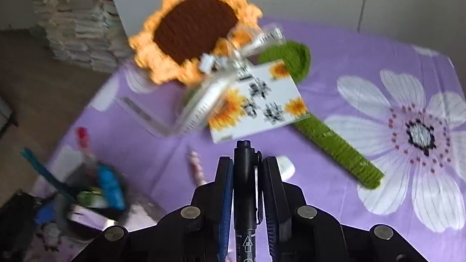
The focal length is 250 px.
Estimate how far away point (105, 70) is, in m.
1.194
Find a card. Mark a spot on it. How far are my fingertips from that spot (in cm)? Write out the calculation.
Where the fingertips would meet: at (249, 168), depth ~ 12.9 cm
Card: at (265, 101), depth ~ 28.1 cm
Ahead = object depth - fingertip depth = 28.1 - 12.9 = 15.2 cm
Right of the fingertips ~ 2.0 cm
Down from the fingertips ~ -3.4 cm
Distance = sqrt(ahead**2 + right**2 + down**2) = sqrt(15.2**2 + 2.0**2 + (-3.4)**2) = 15.7 cm
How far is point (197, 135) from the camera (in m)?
0.290
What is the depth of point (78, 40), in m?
1.097
